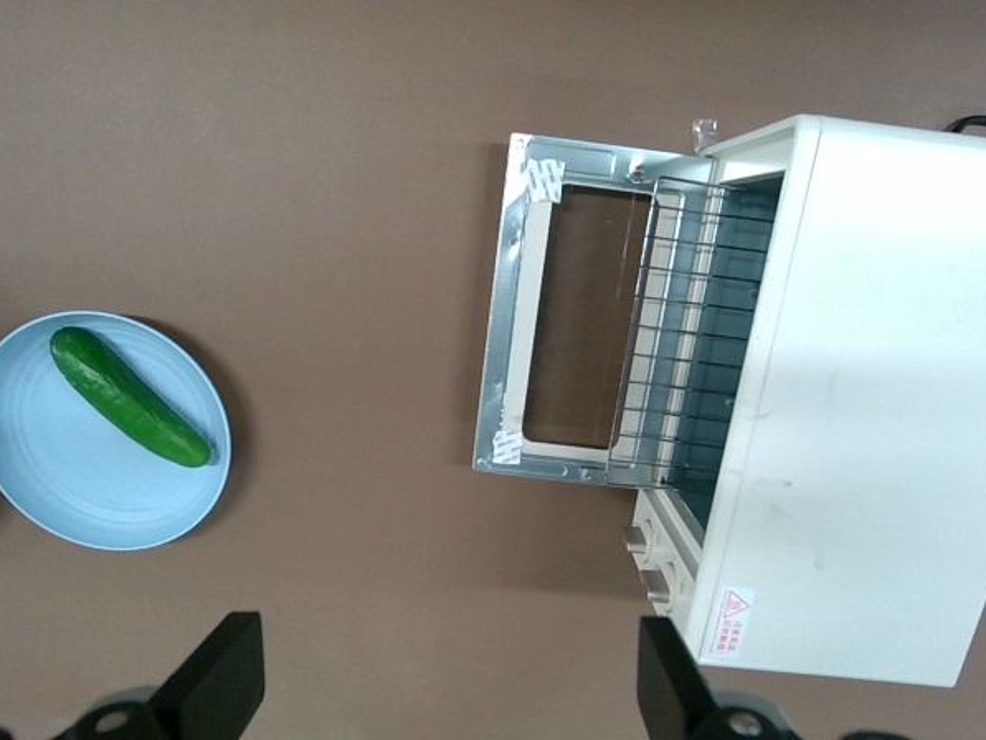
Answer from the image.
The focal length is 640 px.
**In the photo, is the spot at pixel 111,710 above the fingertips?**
No.

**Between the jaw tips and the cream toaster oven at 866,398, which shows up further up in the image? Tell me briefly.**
In the image, the cream toaster oven at 866,398 appears further up.

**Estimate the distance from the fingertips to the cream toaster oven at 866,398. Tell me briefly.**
I'd put it at 0.329 m.

